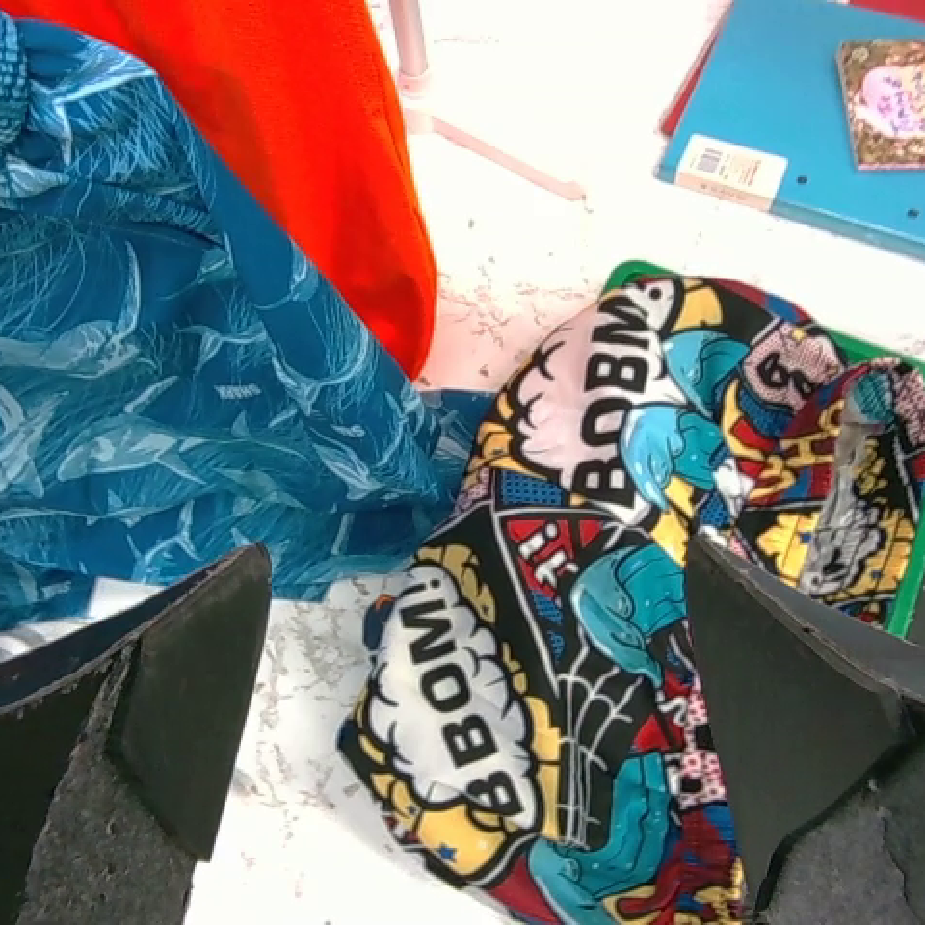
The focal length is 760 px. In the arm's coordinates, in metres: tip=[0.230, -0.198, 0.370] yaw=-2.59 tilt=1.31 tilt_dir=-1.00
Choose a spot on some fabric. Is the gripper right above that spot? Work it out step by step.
Fabric: at (525, 737)
Going straight down, the gripper lands at: (522, 706)
Gap right in the image ≈ 0.001 m
Gap up in the image ≈ -0.014 m
Image right, in the arm's axes = (cos(yaw), sin(yaw)) = (cos(-2.59), sin(-2.59)) = (-0.852, -0.524)
Image up, in the arm's axes = (-sin(yaw), cos(yaw)) = (0.524, -0.852)
Move = gap right × image right + gap up × image up = 0.001 × (-0.852, -0.524) + (-0.014) × (0.524, -0.852) = (-0.008, 0.011) m
Goal = tip + move = (0.230, -0.198) + (-0.008, 0.011) = (0.222, -0.187) m
Length of the move = √((-0.008)² + 0.011²) = 0.014 m
Lined up (within 0.02 m)? 0.014 < 0.02, so yes
